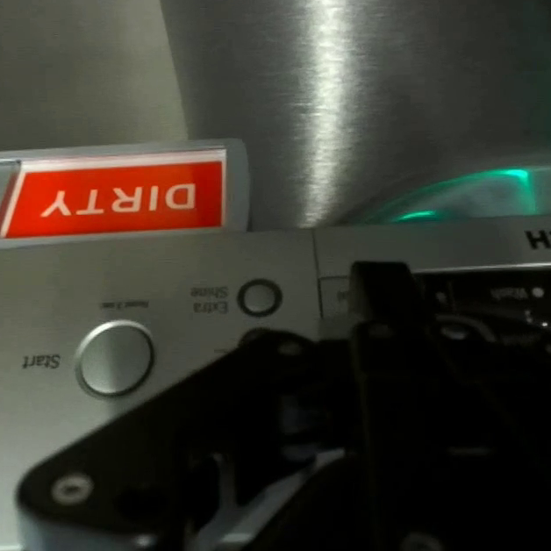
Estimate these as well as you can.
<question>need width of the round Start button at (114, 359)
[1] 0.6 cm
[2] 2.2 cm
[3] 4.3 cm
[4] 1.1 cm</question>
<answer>[2] 2.2 cm</answer>
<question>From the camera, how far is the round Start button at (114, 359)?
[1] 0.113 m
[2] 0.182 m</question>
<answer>[2] 0.182 m</answer>
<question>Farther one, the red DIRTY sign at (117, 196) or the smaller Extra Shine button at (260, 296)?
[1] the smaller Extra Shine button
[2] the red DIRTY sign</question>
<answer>[2] the red DIRTY sign</answer>
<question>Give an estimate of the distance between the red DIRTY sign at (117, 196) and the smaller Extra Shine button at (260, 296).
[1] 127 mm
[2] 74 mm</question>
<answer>[2] 74 mm</answer>
